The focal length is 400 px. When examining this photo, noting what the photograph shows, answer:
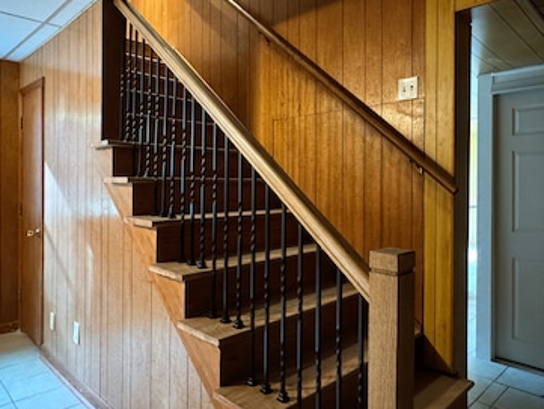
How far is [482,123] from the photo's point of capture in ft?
9.33

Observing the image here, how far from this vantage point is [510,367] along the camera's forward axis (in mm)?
2761

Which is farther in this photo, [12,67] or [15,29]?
[12,67]

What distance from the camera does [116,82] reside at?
2.47 metres

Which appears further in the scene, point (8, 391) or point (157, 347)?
point (8, 391)

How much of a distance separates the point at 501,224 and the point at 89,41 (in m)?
3.00

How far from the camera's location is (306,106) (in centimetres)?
257

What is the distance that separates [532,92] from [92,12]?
2901mm

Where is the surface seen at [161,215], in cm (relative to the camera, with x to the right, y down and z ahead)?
(-52, 5, 214)

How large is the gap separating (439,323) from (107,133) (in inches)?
81.8

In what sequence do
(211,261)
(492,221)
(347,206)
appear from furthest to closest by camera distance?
1. (492,221)
2. (347,206)
3. (211,261)

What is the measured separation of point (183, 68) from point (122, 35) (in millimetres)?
882

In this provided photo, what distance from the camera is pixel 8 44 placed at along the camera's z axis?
3391 mm

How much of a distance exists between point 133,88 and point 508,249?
2758 mm

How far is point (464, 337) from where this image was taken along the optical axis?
195 cm

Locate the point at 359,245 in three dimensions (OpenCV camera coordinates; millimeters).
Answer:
(524, 234, 2303)

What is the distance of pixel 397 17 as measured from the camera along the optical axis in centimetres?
205

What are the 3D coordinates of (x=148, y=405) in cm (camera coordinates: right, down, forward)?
(-55, 94, 209)

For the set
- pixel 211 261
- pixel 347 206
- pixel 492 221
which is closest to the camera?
pixel 211 261

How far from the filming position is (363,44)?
2232mm

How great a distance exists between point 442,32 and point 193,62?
7.66ft

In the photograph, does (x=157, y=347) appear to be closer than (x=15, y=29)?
Yes

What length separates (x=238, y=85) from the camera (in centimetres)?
314
